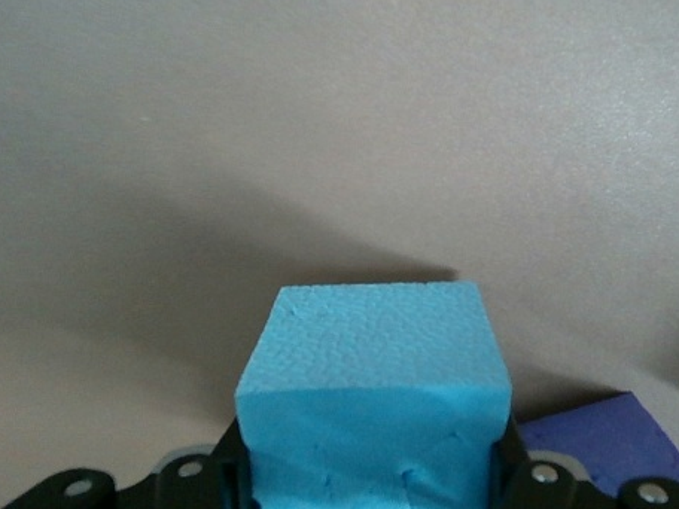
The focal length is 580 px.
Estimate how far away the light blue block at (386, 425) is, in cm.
12.5
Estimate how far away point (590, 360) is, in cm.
19.5
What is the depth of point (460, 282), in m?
0.169
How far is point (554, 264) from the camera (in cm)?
18.5
